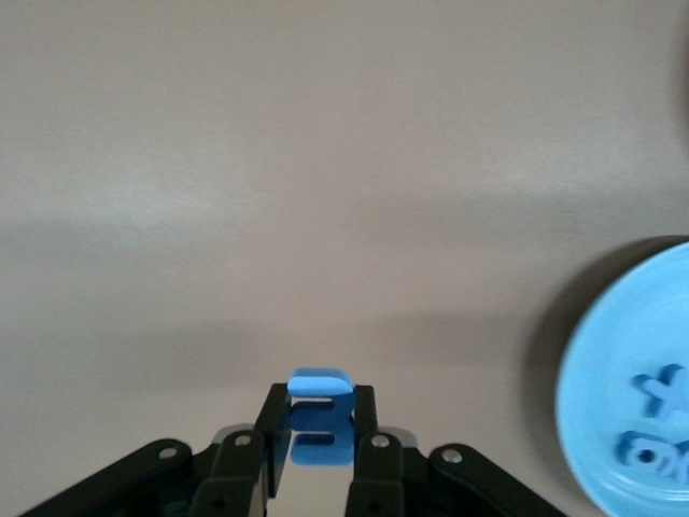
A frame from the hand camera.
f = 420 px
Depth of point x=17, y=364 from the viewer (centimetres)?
27.4 cm.
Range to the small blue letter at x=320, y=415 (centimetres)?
14.3 cm.
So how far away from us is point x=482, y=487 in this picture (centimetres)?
9.7 cm.
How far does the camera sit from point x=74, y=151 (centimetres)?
25.6 cm.
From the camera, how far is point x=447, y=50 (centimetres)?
24.7 cm.
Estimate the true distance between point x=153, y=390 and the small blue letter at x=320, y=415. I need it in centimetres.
18.1 cm.
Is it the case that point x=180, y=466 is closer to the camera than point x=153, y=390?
Yes.
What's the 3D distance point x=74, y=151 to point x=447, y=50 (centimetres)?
23.6 cm.
